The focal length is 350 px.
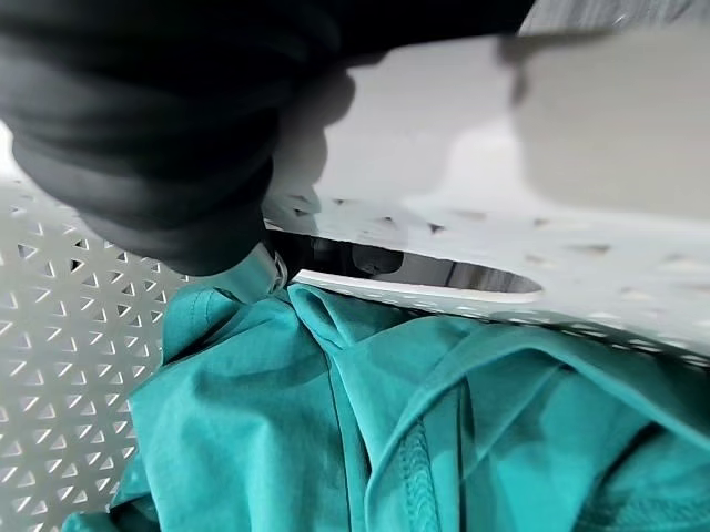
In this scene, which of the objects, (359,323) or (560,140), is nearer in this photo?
(560,140)

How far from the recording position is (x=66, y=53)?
41 mm

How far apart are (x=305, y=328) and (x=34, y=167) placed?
0.111 m

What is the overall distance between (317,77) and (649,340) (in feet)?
0.372

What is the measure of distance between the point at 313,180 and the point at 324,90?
1.5cm

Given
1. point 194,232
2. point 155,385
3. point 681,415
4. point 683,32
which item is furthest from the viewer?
point 155,385

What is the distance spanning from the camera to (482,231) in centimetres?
6.4

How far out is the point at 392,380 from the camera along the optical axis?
0.410 ft

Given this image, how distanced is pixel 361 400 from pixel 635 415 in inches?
3.61

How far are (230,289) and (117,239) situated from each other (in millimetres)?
32

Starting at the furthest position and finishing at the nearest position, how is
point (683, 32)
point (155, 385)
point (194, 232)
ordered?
point (155, 385), point (194, 232), point (683, 32)

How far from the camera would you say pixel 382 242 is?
0.087 metres

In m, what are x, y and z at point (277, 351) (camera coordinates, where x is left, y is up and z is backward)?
(0.025, -0.029, -0.149)

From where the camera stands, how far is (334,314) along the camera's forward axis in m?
0.141

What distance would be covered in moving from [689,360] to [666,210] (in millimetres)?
101

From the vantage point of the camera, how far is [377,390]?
124mm

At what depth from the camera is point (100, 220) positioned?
6.1cm

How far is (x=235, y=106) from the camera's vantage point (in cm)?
5.4

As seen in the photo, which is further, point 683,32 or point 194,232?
point 194,232

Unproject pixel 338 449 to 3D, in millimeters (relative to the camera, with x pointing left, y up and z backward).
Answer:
(0, -61, -128)

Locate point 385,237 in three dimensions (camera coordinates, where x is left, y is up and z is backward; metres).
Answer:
(-0.011, 0.011, -0.084)

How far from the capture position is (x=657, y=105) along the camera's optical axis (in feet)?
0.146
